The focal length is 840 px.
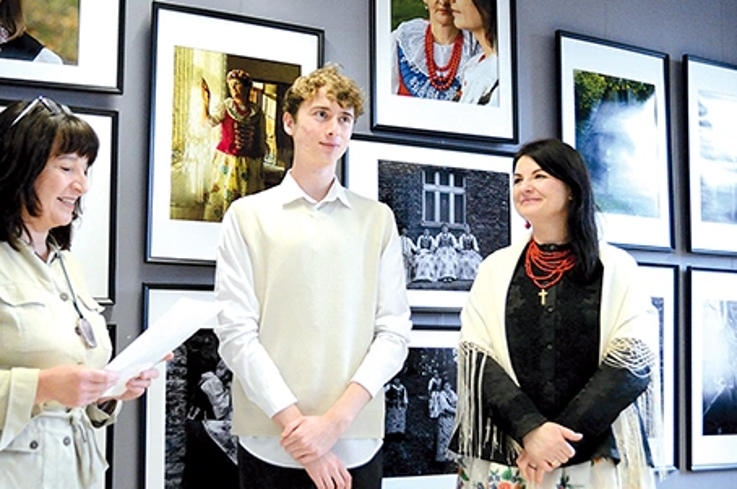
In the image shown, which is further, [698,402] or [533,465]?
[698,402]

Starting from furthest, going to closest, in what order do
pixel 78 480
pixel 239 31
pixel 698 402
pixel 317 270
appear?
pixel 698 402 > pixel 239 31 > pixel 317 270 > pixel 78 480

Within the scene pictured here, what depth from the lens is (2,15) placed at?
7.05 feet

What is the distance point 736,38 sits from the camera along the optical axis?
11.2 feet

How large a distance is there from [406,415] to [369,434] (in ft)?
1.99

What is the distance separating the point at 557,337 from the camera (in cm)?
208

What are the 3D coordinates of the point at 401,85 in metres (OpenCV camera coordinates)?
(0.10, -0.50, 2.67)

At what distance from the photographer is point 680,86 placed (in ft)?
10.7

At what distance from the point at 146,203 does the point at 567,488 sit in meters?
1.29

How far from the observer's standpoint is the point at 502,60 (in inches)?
112

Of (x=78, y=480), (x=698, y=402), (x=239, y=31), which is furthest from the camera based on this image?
(x=698, y=402)

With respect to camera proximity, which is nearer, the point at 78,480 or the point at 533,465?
the point at 78,480

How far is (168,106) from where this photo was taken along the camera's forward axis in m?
2.31

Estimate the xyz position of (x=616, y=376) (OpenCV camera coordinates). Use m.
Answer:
(0.57, 0.31, 2.00)

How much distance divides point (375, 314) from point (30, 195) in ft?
2.96

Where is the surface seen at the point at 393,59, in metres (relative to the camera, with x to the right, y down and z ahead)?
(0.08, -0.58, 2.67)

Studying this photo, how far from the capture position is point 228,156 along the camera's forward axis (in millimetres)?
2382

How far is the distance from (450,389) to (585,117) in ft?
3.53

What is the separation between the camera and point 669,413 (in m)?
3.06

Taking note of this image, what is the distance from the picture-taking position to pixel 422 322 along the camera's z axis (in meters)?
2.64

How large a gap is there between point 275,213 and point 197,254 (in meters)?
0.39

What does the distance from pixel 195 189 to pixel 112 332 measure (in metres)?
0.45

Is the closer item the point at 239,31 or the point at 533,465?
the point at 533,465
